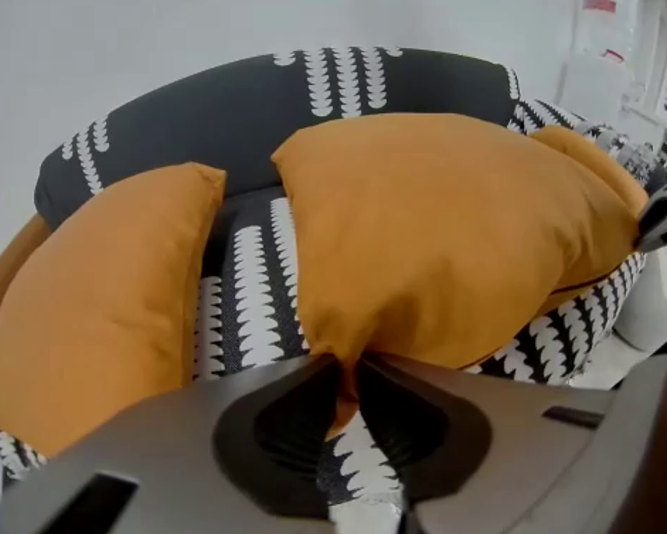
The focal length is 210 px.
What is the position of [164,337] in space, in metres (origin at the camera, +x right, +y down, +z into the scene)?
(-0.120, 0.053, 0.126)

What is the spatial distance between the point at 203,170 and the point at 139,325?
0.764ft

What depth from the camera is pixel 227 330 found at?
0.723ft

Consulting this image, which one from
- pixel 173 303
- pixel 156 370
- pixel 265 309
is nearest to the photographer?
pixel 156 370

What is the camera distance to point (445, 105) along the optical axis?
0.426 m

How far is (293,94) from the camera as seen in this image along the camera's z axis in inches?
14.08

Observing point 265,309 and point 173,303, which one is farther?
point 265,309

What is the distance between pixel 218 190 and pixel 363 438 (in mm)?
346

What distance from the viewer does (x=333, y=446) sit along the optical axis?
5.99 inches

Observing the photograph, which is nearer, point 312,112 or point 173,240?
point 173,240

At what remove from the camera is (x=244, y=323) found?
0.226 m

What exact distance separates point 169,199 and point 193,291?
10.9 cm

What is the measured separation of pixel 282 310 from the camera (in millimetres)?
235

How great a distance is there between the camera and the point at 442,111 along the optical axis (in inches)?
17.02

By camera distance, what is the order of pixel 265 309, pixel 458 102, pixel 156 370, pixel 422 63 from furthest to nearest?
pixel 458 102
pixel 422 63
pixel 265 309
pixel 156 370

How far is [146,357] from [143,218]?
0.450 ft

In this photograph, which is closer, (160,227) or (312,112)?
(160,227)

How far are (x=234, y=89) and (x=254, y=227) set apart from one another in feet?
0.980

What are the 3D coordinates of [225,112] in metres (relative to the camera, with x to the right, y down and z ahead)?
(-0.222, -0.315, 0.345)

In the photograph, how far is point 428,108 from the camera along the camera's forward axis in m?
0.423

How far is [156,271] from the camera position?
0.146 meters

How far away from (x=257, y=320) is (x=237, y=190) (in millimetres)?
343

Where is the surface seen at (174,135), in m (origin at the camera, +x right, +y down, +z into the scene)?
(-0.337, -0.274, 0.338)
